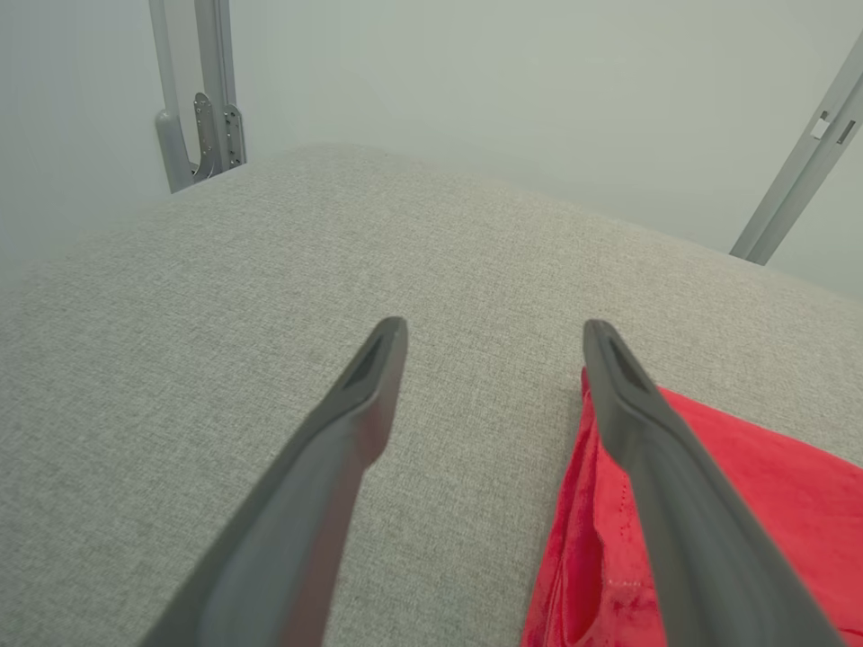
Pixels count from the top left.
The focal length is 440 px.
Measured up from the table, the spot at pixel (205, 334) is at 0.0 cm.
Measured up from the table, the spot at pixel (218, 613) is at 12.5 cm.
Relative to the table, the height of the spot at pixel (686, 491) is 13.2 cm.
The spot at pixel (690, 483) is 13.2 cm above the table.
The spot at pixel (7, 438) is 0.0 cm above the table.
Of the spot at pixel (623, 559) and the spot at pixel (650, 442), the spot at pixel (650, 442) is higher.
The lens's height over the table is 19.0 cm.
